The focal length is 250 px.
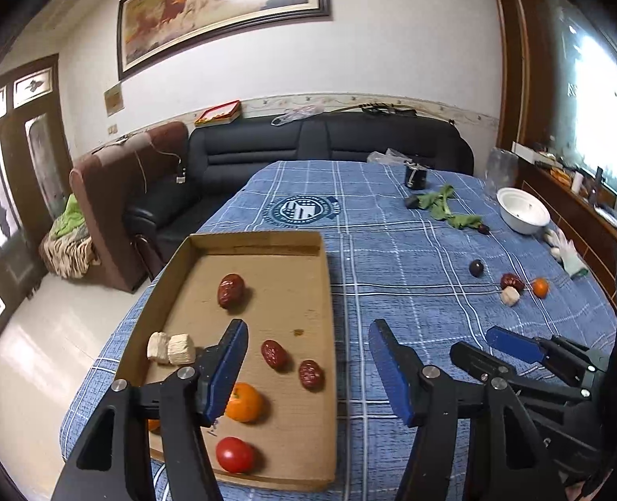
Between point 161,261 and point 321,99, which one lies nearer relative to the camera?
point 161,261

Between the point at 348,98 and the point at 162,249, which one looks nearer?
the point at 162,249

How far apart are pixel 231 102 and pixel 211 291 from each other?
1654mm

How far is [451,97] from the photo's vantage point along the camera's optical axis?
117.9 cm

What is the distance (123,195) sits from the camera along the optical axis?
113.1cm

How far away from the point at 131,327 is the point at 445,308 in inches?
15.85

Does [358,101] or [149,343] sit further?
[358,101]

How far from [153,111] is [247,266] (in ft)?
6.988

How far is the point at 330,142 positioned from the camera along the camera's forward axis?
1304mm

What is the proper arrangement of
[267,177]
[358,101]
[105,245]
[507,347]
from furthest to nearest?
[358,101] > [105,245] > [267,177] > [507,347]

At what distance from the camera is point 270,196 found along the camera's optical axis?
0.545m

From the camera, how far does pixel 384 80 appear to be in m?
1.234

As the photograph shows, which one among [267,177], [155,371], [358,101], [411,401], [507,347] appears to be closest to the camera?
[411,401]

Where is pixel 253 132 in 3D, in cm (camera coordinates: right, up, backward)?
(-33.3, 72.4, -135.1)

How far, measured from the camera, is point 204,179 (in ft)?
4.779

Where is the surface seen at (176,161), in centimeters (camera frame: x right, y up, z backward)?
(-93.4, 64.0, -147.1)

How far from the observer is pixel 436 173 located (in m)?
0.659

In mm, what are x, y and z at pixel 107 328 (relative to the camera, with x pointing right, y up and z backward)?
(-1287, -483, -1108)

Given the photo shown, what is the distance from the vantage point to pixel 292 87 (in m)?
1.367

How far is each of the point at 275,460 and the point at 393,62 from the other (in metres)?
1.789

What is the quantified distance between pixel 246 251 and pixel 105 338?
145.6 centimetres

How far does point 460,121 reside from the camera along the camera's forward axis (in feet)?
4.072

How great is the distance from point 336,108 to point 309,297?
1.481m
